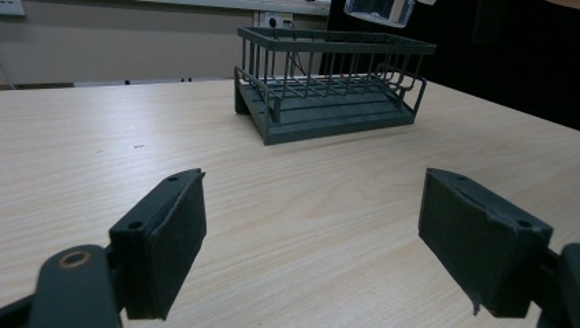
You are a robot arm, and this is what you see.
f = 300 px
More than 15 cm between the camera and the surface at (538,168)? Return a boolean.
True
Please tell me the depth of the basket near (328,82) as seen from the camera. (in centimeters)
40.6 cm.
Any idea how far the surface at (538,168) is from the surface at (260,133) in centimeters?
36.0 cm.
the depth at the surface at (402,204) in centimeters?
27.1 cm.
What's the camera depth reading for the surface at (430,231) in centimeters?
9.4 cm.
